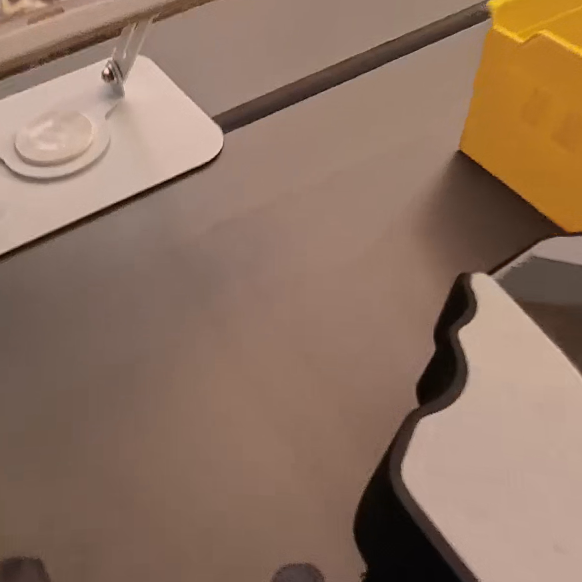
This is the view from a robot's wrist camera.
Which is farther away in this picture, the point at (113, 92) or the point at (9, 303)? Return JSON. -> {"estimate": "point at (113, 92)"}
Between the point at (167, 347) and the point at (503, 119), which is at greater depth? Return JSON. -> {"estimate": "point at (503, 119)"}
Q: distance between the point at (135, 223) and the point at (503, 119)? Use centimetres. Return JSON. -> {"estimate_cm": 23.9}
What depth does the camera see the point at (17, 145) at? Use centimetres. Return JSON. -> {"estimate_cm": 36.9}
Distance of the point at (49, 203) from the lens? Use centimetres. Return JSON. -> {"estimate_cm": 35.0}
